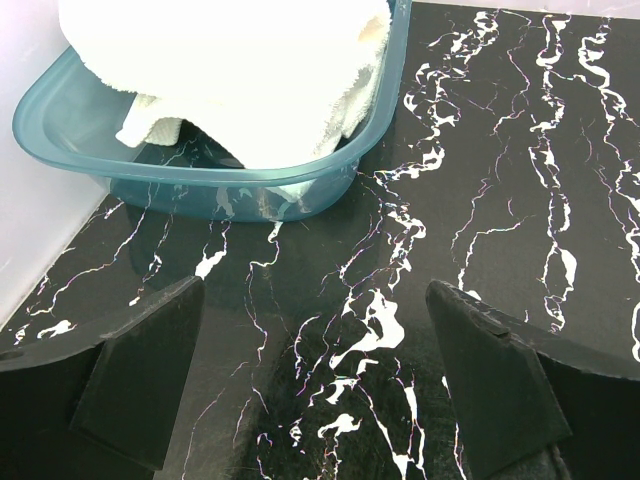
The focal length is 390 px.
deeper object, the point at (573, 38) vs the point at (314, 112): the point at (573, 38)
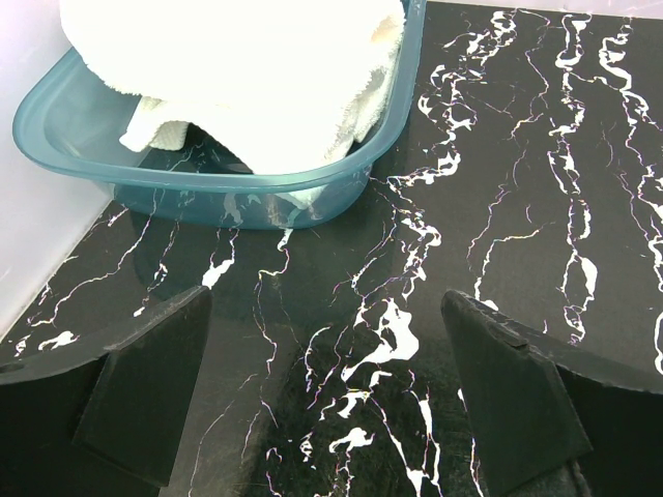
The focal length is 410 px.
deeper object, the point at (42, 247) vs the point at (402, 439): the point at (42, 247)
